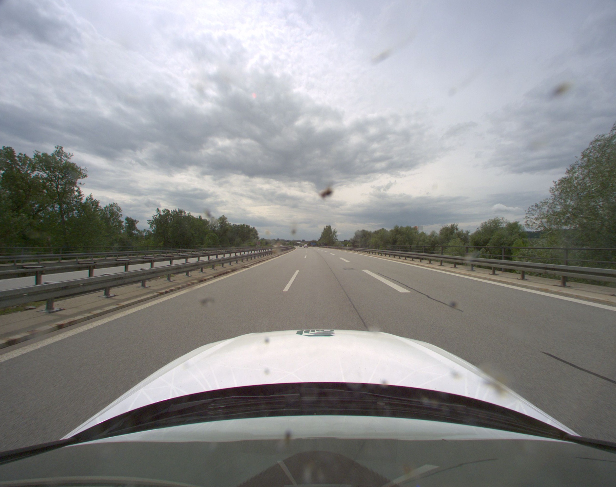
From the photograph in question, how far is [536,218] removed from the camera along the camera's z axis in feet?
37.6

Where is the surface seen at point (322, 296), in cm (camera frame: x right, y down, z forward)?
(30, 156, 677)

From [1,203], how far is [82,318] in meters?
45.9

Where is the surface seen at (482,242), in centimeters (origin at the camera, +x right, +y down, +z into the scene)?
(3802, 0, 5165)

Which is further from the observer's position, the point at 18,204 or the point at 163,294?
the point at 18,204

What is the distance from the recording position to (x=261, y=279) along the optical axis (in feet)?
33.7

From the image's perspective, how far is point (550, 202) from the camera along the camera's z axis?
9.70 metres

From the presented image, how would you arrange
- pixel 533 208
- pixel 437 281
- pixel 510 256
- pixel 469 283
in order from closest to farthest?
pixel 469 283 < pixel 437 281 < pixel 510 256 < pixel 533 208

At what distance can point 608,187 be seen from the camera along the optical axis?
28.6 ft

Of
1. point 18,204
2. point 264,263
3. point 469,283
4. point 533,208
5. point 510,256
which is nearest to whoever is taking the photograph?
point 469,283

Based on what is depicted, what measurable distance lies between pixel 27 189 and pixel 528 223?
6750cm

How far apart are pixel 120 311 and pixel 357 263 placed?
14.1m

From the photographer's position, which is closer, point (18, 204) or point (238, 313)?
point (238, 313)

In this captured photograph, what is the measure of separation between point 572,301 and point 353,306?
5.17m

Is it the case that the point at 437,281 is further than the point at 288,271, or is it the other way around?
the point at 288,271

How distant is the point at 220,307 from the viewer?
5750 millimetres

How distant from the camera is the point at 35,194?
37.0 meters

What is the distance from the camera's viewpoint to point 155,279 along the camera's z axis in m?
9.04

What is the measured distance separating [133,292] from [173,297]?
1.20m

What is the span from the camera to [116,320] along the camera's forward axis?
4.84 m

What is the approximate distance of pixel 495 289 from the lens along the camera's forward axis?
6965mm

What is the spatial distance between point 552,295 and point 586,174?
6.68 metres

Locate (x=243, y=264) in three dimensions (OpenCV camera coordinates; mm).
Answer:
(-5130, 1618, 17149)
